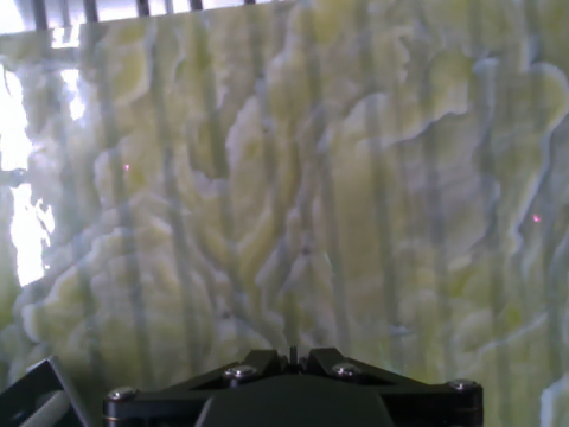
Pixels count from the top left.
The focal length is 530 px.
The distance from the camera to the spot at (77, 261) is forty-three centimetres.
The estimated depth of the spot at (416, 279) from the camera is forty-one centimetres.
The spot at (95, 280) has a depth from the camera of forty-three centimetres.
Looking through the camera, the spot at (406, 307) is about forty-one centimetres away.
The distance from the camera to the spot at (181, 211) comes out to forty-two centimetres.
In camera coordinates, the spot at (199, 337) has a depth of forty-three centimetres.
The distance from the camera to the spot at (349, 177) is forty centimetres.
